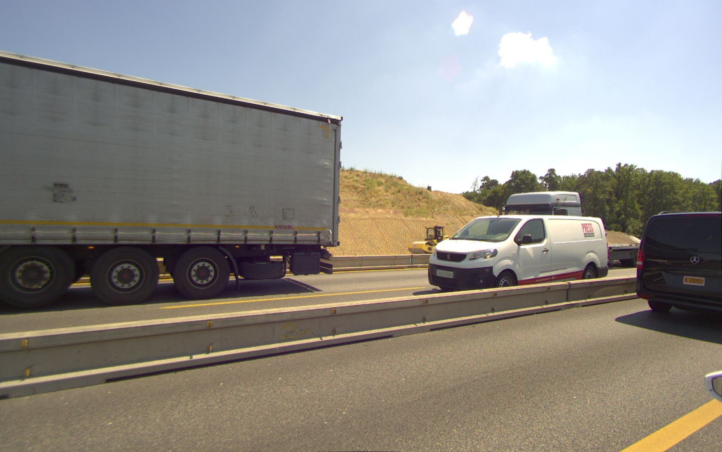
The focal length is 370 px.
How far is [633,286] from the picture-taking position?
6104mm

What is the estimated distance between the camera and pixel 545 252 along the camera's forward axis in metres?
8.53

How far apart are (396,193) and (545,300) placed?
53.8 meters

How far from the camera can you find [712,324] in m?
6.02

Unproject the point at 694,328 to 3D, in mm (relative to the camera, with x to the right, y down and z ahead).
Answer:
(5179, 1494, 5799)

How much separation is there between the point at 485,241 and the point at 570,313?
2356 millimetres

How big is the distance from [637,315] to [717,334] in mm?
1180

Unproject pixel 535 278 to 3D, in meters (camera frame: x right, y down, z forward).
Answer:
(3.90, 1.08, 8.40)

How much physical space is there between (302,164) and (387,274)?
4.52m

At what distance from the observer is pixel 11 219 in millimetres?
5878

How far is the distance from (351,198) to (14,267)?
627 cm

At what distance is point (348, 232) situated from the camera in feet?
29.2

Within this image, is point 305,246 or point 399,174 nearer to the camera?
point 305,246

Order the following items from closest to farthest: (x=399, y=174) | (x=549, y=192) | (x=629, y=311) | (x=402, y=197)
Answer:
1. (x=629, y=311)
2. (x=549, y=192)
3. (x=402, y=197)
4. (x=399, y=174)

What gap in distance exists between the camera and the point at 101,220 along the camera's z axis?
646cm

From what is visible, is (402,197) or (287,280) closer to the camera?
(287,280)

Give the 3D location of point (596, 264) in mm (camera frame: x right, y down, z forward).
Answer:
(6232, 925, 9901)

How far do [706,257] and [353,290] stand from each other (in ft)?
20.4

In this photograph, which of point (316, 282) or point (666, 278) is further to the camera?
point (316, 282)

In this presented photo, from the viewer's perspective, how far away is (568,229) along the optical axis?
9.16m

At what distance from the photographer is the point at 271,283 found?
952 cm

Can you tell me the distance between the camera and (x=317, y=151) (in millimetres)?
8502

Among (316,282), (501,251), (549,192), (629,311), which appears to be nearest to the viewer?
(629,311)
